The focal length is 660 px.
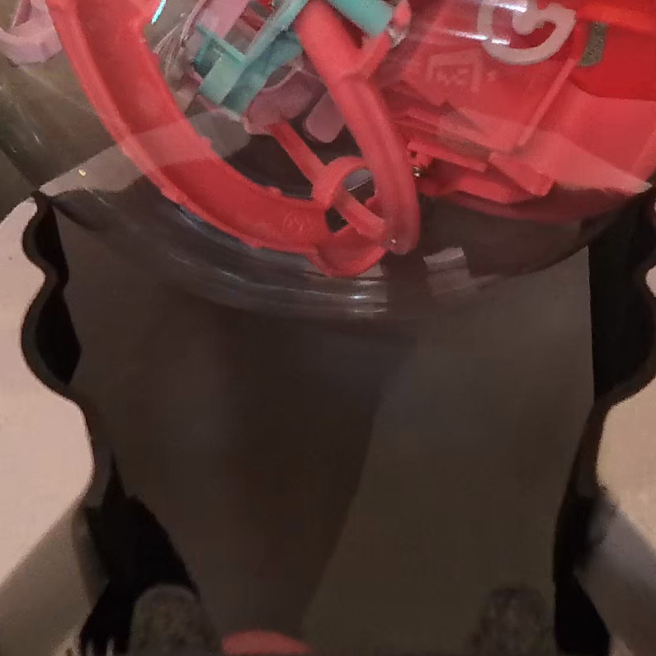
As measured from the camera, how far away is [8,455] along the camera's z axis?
77mm

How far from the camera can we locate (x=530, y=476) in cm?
22.0

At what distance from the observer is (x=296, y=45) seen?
0.08 metres

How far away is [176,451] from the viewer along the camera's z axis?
0.20m

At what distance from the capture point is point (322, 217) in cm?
9.9

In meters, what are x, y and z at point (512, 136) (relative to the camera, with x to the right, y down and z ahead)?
(0.026, -0.028, 0.090)

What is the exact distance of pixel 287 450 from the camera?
0.20m

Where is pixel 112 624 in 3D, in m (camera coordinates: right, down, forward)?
(-0.055, 0.074, 0.183)

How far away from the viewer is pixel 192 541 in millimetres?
193

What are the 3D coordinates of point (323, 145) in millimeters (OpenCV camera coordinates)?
(0, -26, 91)

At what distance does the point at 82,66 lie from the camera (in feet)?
0.29

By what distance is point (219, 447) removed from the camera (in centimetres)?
19.9
